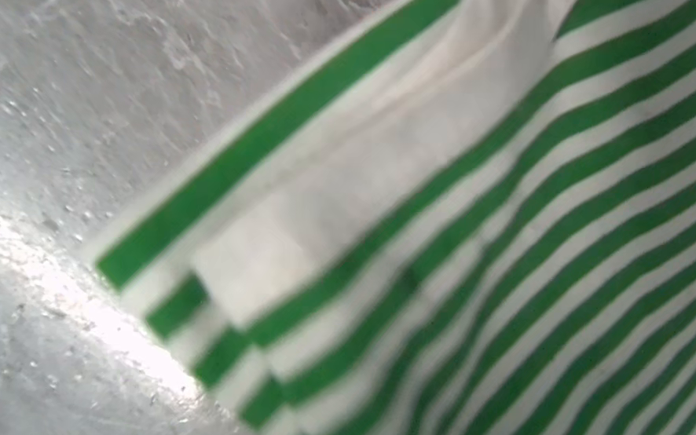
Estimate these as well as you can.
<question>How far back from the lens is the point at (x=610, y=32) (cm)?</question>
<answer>12.1</answer>
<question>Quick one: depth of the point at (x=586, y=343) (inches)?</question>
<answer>5.2</answer>
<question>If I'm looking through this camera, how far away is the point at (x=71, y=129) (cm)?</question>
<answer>15.2</answer>
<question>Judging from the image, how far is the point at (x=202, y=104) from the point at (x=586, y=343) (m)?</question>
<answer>0.121</answer>
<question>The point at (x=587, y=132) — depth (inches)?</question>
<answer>4.9</answer>
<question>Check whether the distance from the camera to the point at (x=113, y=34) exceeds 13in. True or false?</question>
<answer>False.</answer>
